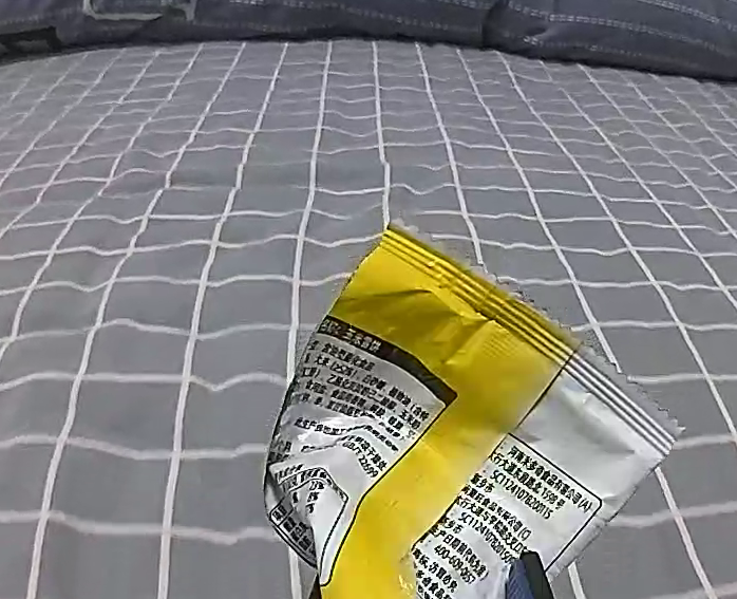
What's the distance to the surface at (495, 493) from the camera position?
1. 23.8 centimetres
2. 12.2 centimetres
2
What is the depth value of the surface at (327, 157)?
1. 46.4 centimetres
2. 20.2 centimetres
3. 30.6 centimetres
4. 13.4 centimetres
1
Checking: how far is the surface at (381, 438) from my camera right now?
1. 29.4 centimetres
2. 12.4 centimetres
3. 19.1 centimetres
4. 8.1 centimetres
2
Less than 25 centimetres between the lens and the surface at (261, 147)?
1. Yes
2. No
2
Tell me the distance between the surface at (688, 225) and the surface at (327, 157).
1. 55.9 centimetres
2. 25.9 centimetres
2
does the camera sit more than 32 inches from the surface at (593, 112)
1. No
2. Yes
1
